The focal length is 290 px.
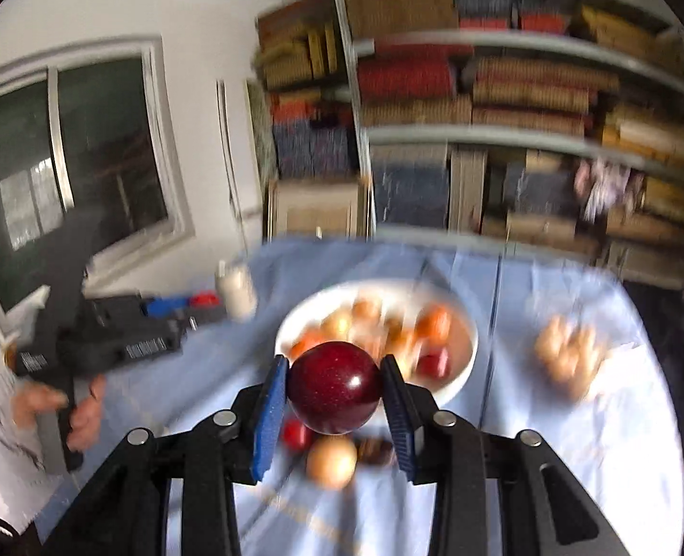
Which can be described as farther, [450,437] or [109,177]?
[109,177]

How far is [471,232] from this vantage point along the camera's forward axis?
1.343 meters

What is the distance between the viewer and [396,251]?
2.275 ft

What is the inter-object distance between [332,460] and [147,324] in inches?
7.43

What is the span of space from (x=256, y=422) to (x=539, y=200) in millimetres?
1396

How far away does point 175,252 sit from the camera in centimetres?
127.4

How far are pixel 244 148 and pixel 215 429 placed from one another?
175.8cm

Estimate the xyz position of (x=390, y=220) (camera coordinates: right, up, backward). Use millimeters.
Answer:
(259, 302, -1520)

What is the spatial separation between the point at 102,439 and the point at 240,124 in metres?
1.669

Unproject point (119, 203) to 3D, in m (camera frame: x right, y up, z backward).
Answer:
(-1.077, 0.379, -1.091)

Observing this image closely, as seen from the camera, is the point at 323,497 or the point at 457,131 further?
the point at 457,131

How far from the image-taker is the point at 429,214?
1.404 metres

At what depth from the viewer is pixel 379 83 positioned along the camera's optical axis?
109.9 cm

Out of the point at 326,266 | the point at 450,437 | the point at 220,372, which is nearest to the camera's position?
the point at 450,437

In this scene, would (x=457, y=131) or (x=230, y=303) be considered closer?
(x=230, y=303)

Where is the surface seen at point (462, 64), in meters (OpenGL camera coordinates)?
(0.575, 1.014, -1.030)

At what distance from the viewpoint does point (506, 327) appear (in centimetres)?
39.2

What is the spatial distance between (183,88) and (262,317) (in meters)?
1.421

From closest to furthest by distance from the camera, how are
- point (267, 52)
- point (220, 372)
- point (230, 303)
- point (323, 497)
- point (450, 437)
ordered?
point (450, 437) < point (323, 497) < point (220, 372) < point (230, 303) < point (267, 52)

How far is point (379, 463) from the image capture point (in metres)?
0.228

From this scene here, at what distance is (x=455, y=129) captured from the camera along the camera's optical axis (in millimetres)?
1117

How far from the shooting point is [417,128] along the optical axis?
47.16 inches

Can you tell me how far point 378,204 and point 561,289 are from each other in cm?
115.0
